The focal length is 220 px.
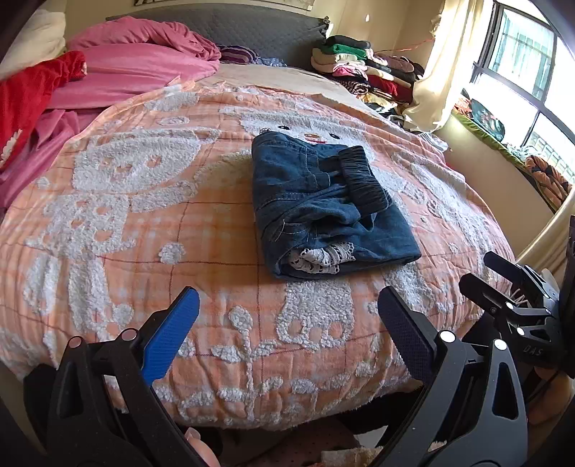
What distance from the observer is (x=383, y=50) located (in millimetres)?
1614

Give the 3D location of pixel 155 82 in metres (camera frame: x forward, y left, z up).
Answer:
(0.488, 0.410, 0.458)

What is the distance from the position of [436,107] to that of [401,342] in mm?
2042

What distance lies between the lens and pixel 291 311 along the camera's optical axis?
0.180m

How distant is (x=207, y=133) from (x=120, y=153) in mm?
151

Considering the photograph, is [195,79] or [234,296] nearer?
[234,296]

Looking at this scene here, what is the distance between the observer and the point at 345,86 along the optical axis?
4.783 feet

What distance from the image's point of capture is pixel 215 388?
13.4 centimetres

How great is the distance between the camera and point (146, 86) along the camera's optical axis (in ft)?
1.518

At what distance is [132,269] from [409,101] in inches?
87.85

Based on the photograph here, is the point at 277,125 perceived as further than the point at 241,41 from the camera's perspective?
No

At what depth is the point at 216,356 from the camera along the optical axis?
0.145 m

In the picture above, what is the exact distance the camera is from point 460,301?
23.3 cm

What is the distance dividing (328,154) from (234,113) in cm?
27.5

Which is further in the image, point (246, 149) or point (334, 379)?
point (246, 149)

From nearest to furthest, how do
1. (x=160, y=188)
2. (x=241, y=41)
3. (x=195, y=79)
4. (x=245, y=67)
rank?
(x=160, y=188) < (x=195, y=79) < (x=245, y=67) < (x=241, y=41)

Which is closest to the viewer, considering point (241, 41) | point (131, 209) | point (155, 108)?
point (131, 209)

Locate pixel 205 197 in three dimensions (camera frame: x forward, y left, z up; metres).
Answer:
(0.241, 0.093, 0.037)

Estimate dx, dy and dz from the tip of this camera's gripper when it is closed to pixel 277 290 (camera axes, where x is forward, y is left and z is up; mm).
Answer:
(58, 8, -19)

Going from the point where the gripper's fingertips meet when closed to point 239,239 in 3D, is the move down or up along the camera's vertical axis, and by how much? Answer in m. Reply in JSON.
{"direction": "up", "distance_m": 0.025}

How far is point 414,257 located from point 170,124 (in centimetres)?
48.4

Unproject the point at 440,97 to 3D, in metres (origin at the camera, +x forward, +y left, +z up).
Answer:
(1.259, -1.286, 1.099)

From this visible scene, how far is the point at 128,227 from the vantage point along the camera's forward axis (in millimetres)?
188

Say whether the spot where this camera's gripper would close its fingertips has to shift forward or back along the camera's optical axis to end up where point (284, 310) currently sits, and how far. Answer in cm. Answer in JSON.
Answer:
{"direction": "forward", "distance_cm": 4.9}

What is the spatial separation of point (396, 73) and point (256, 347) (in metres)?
2.226

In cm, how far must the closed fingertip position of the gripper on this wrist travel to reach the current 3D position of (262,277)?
6.5

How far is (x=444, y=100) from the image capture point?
1243 millimetres
